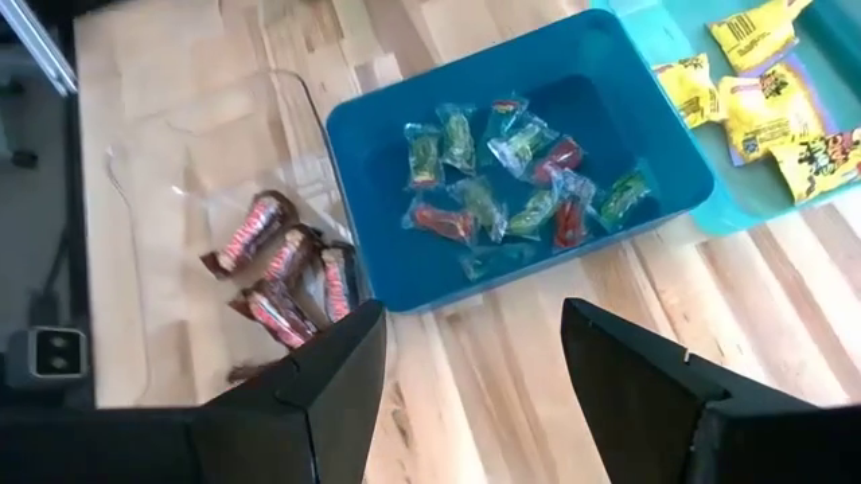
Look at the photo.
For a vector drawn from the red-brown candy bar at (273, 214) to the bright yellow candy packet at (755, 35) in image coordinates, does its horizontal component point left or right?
right
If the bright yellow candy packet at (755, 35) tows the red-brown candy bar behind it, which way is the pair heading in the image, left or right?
right
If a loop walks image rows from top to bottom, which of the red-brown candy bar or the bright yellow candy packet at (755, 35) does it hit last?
the red-brown candy bar
